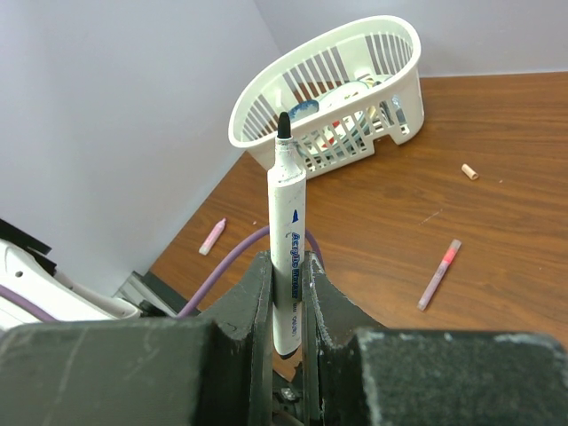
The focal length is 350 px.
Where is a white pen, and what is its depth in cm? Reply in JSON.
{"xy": [287, 177], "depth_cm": 11.2}
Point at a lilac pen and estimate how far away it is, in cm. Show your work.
Position in the image: (214, 235)
Edges: (201, 254), (226, 217)
Size in the image = √((226 - 201)² + (254 - 217)²) = 45 px
Actual size ≈ 10.2 cm
Distance = focal length × actual size / size in the image = 350 × 10.2 / 45 = 79.3 cm
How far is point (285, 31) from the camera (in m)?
0.96
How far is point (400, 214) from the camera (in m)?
0.60
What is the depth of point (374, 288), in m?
0.55
